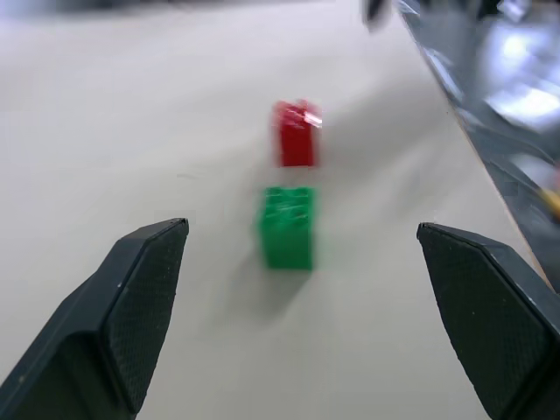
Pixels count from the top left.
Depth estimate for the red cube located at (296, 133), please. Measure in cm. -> 26.2
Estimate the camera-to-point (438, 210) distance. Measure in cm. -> 23.0
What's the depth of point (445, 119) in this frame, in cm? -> 30.9
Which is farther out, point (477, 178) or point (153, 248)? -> point (477, 178)
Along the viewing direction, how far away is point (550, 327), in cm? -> 5.7
